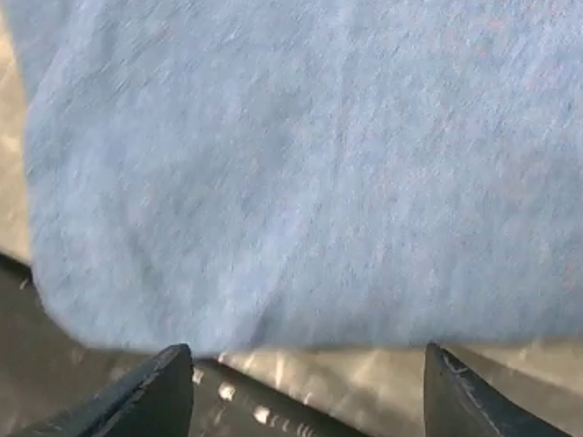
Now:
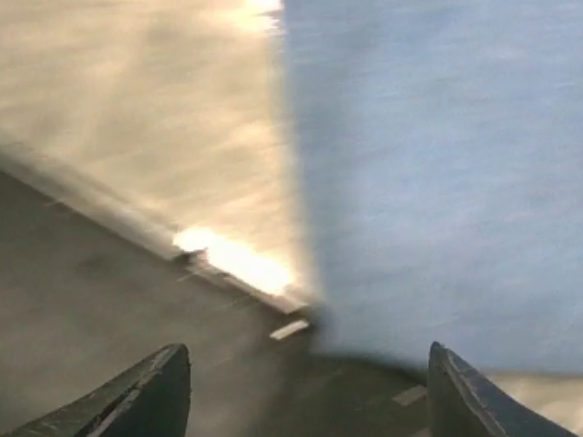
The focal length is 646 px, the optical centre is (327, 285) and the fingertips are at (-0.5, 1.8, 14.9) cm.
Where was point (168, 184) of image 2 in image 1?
out of view
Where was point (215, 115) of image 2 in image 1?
[3, 144]
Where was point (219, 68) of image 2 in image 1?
out of view
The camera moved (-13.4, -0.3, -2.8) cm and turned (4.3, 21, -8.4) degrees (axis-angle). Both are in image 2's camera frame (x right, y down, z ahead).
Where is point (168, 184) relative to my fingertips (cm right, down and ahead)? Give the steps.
Same point in image 1: out of view, so can't triangulate
Depth ~ 19.3 cm
Right of the camera = (x - centre x) * depth / focal length = (168 - 327) * 19.3 / 646 = -4.8 cm
Down from the camera = (y - centre y) * depth / focal length = (184 - 285) * 19.3 / 646 = -3.0 cm
From the fingertips = (right, down, depth) - fingertips = (-4.8, -3.0, 19.3) - (-0.5, 1.8, 14.9) = (-4.3, -4.8, 4.4) cm
Would closing now pinch that exact spot? no
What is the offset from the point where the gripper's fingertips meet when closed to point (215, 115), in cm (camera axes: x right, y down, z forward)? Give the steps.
Same point in image 1: (3, 144)
Lens distortion: small
Corrected for the turn = (3, 144) rotated by (-4.3, -21, 8.4) degrees = (-336, 79)
Disparity in x = -336 - 215 = -551 px
Pixels from centre = -336 - 327 = -663 px
Depth = (focal length * move right - pixels from centre * move ahead) / disparity = (646 * (-13.4) - (-663) * (-2.8)) / (-551) = (-8656.4 - 1856.4) / (-551) = -10512.8 / (-551) = 19.1 cm
Right of the camera = (x - centre x) * depth / focal length = (215 - 327) * 19.1 / 646 = -3.3 cm
Down from the camera = (y - centre y) * depth / focal length = (115 - 285) * 19.1 / 646 = -5.0 cm
From the fingertips = (right, down, depth) - fingertips = (-3.3, -5.0, 19.1) - (-0.5, 1.8, 14.9) = (-2.8, -6.8, 4.2) cm
Would closing now pinch that exact spot? no
